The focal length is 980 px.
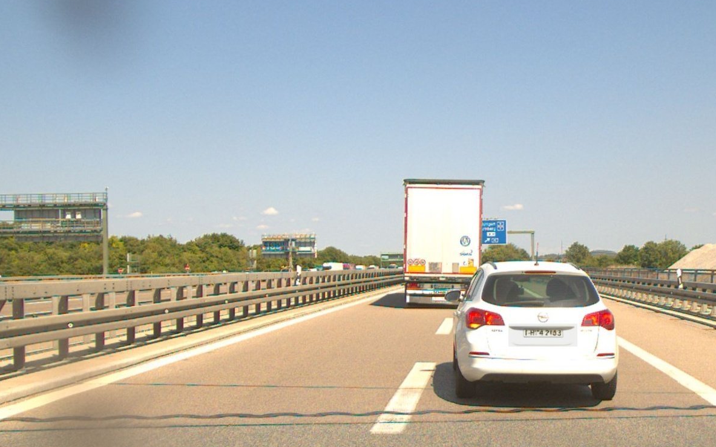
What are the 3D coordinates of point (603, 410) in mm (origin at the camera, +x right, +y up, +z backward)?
(2490, -1811, -9696)

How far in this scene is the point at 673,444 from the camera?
793cm

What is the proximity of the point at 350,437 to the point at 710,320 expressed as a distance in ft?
58.0

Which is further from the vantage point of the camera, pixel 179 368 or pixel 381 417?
pixel 179 368

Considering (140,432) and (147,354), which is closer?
(140,432)

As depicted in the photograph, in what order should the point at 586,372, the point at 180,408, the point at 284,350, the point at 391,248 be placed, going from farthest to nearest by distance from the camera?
the point at 391,248, the point at 284,350, the point at 180,408, the point at 586,372

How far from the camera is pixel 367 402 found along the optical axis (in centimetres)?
1039

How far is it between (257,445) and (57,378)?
15.9ft

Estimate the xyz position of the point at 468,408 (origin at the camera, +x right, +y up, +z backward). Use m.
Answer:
(1.13, -1.81, -9.92)

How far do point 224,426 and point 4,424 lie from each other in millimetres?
2018

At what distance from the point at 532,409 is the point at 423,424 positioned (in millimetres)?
1301

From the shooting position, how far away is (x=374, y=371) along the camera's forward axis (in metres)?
13.4

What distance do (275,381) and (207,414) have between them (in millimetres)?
2815

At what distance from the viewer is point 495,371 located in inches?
365

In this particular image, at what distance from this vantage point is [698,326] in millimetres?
22488

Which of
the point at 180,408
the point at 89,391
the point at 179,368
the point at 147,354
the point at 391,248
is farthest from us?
the point at 391,248

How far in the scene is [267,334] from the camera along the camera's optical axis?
20.1 meters

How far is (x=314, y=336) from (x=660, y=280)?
1837cm

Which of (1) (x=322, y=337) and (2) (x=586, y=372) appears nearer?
(2) (x=586, y=372)

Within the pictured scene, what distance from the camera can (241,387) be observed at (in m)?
11.7

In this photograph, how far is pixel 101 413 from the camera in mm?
9858

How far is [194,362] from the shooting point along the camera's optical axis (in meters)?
14.5

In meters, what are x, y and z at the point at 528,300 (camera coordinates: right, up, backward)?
(1.64, -0.72, -9.34)
